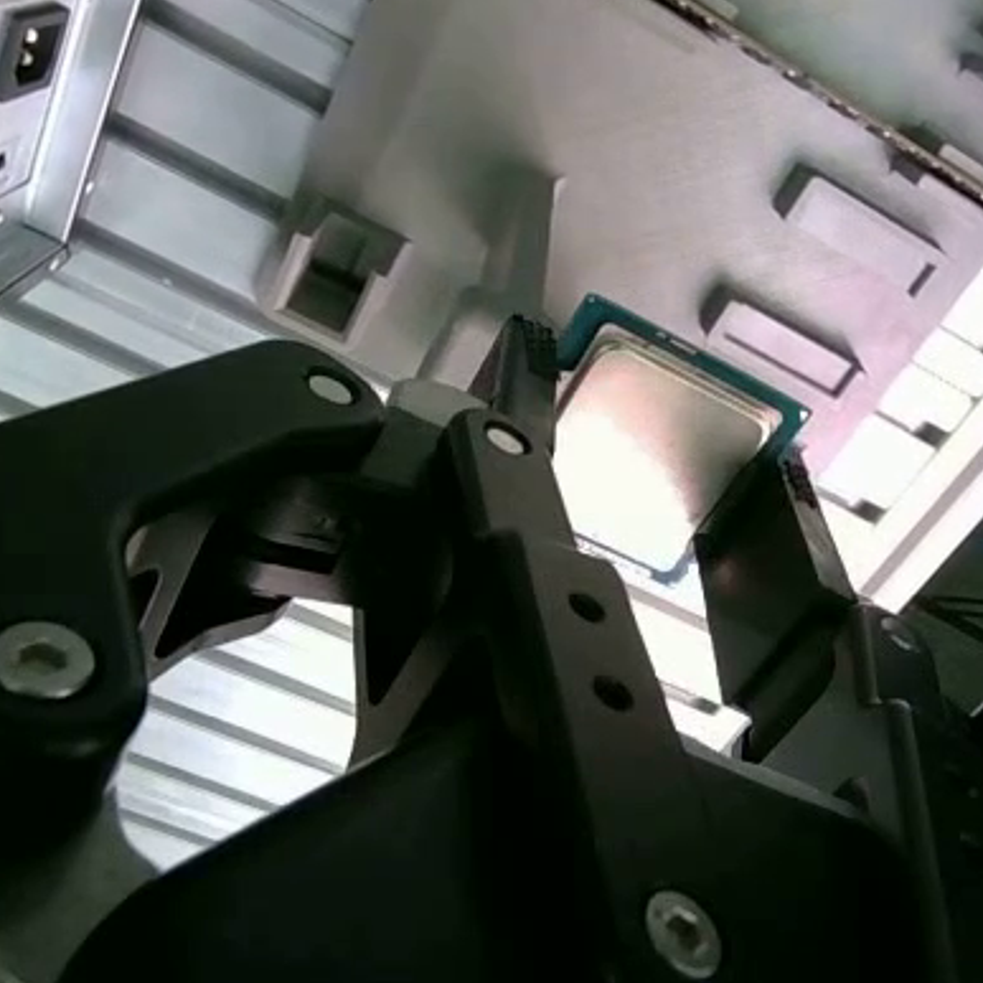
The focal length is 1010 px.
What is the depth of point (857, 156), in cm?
32.7
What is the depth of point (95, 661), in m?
0.07
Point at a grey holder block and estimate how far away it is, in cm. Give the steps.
Position in the image: (819, 207)
Opposite edges: (785, 185), (927, 273)
Size in the image = sqrt((927 - 785)^2 + (273 - 185)^2) = 167 px
Actual size ≈ 5.8 cm
Depth = focal length * actual size / size in the image = 1010 * 5.8 / 167 = 35.1 cm
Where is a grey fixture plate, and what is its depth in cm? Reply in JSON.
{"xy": [504, 62], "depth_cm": 31.3}
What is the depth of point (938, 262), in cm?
33.5
